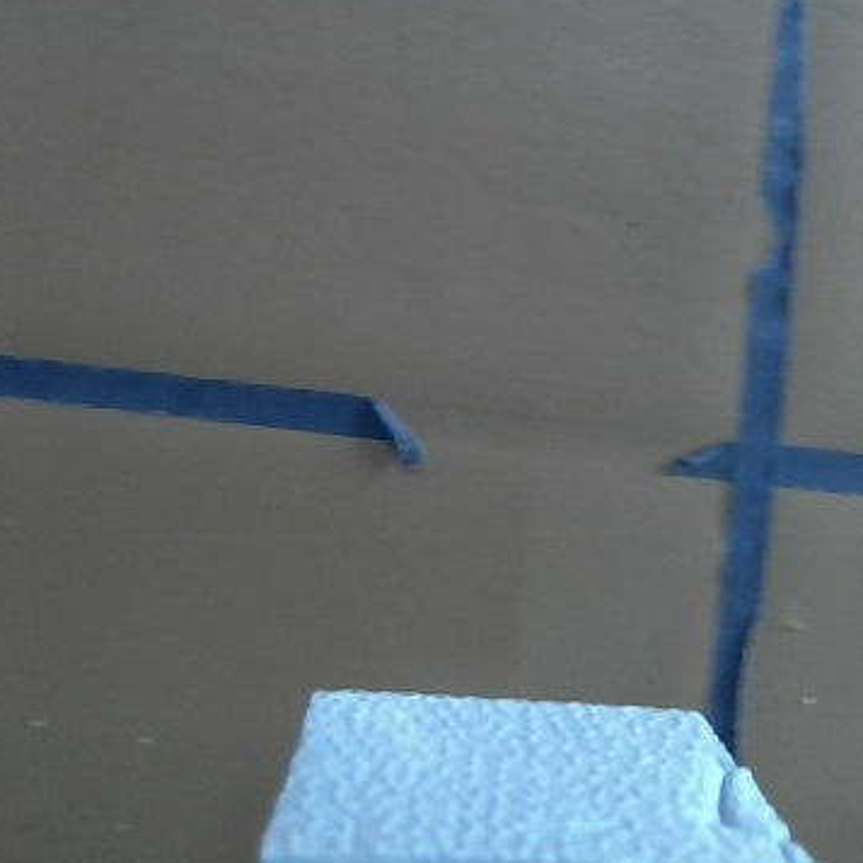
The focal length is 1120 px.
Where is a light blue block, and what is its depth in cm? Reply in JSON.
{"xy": [436, 815], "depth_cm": 11.5}
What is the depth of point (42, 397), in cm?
26.8
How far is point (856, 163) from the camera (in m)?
0.268
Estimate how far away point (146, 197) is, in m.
0.268
